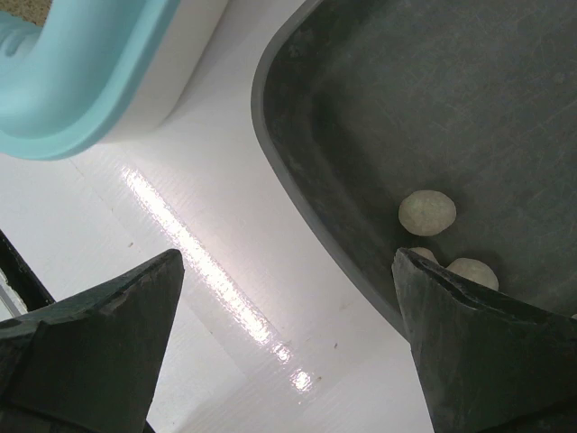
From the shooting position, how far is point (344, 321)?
26.8cm

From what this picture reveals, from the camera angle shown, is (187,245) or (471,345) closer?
(471,345)

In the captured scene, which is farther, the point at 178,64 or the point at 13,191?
the point at 13,191

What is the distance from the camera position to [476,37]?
0.237 meters

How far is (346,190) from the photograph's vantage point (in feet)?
0.854

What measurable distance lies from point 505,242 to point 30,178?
0.415 meters

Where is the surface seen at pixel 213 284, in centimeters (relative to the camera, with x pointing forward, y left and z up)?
(29.4, 6.5, -5.7)

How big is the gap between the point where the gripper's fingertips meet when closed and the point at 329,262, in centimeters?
12.5

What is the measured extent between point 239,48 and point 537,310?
271 millimetres

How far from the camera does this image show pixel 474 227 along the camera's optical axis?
241 mm

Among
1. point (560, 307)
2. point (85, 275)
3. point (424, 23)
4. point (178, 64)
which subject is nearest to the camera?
point (560, 307)

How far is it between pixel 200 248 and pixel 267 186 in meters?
0.078

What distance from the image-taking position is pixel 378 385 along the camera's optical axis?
26.3 centimetres

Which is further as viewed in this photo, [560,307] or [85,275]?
[85,275]

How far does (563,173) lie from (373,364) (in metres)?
0.184

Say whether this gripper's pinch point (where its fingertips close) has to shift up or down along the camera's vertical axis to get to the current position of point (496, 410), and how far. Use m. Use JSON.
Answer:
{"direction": "down", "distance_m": 0.026}

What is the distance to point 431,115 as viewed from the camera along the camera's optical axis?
24.6 centimetres

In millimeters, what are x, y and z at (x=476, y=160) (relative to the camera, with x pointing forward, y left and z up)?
(239, -127, 38)

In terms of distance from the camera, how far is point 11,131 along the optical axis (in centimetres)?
20.8

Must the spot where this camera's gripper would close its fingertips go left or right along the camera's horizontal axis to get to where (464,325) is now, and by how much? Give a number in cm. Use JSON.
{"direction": "right", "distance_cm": 4.6}

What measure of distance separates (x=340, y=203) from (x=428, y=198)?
6.0 centimetres

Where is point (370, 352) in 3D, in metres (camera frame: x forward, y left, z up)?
(0.264, -0.060, -0.102)

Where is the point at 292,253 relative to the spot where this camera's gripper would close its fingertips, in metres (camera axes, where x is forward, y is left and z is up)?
(0.126, -0.003, -0.012)

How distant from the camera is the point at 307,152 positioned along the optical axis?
0.849 feet

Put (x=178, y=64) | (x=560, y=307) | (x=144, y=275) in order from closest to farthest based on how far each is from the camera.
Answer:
(x=144, y=275) → (x=560, y=307) → (x=178, y=64)

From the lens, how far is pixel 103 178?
317 millimetres

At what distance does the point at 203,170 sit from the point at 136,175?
6.5 centimetres
